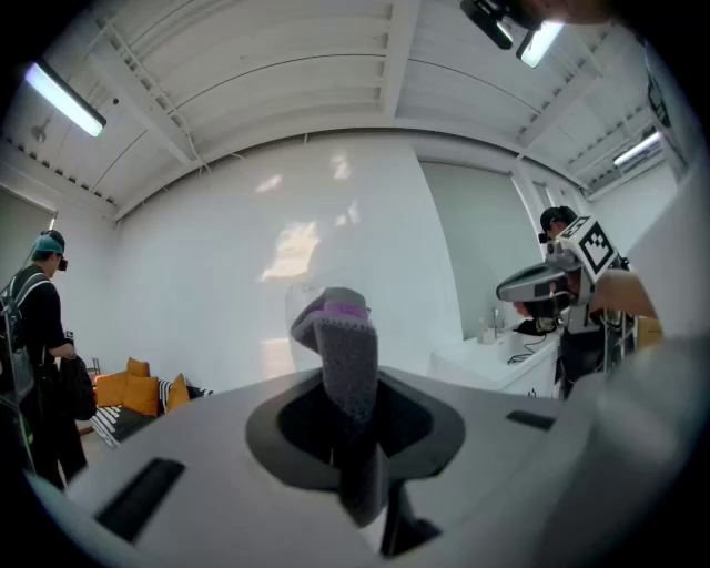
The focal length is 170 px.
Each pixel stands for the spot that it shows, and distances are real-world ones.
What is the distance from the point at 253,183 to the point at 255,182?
0.072 feet

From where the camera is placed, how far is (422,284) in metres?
1.09

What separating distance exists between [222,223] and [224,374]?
120.3 centimetres

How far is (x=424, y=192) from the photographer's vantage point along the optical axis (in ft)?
3.93

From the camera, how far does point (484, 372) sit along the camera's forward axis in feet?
2.02

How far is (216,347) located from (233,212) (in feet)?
3.57

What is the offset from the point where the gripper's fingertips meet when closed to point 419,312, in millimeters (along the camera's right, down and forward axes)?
(431, 138, 958)

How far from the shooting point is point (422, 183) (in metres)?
1.21

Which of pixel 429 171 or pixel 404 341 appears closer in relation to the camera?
pixel 404 341

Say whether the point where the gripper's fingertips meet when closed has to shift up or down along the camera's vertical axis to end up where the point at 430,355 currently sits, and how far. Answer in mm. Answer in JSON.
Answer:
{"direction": "down", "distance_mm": 436}

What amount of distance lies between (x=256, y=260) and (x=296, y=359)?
2.688 ft

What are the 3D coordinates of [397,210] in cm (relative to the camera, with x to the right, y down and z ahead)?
(32.4, -55.0, 116.7)

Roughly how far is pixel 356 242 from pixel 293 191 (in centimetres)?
66.7

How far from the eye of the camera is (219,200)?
116.9 cm

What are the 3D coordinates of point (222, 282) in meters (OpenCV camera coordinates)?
(-0.997, -0.011, 1.075)

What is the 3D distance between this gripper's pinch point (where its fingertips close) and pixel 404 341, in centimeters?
103.6

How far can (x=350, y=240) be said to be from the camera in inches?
44.34

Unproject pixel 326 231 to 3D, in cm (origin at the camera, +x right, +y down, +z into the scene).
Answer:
(-19.3, -36.9, 113.3)

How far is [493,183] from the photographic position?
1429mm

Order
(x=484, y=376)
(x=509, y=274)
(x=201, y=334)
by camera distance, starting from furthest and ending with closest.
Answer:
1. (x=509, y=274)
2. (x=201, y=334)
3. (x=484, y=376)

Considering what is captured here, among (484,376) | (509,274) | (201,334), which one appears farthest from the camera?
(509,274)

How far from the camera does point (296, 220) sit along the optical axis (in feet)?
3.75

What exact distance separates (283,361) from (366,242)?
98.3cm

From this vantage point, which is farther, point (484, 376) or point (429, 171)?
point (429, 171)

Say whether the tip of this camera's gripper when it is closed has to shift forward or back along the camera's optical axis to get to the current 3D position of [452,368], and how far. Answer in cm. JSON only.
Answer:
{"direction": "forward", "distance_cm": 70.7}

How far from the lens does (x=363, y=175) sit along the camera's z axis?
1.21 metres
